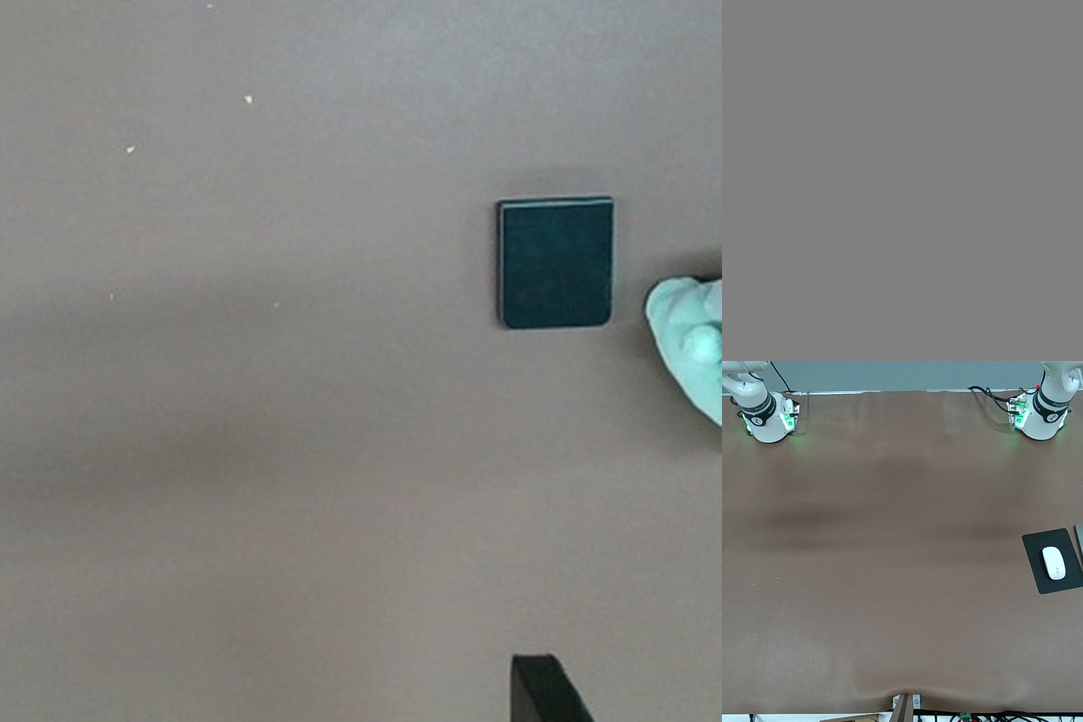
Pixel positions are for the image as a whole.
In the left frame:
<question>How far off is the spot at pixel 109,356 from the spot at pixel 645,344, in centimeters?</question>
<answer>~36 cm</answer>
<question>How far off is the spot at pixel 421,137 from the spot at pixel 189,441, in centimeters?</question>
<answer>~26 cm</answer>
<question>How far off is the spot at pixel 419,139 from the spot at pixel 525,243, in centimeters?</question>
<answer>~9 cm</answer>
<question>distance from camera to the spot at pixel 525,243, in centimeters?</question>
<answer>~59 cm</answer>
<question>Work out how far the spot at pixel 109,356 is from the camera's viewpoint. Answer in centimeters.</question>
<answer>~61 cm</answer>
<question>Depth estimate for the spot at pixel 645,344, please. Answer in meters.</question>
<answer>~0.62 m</answer>
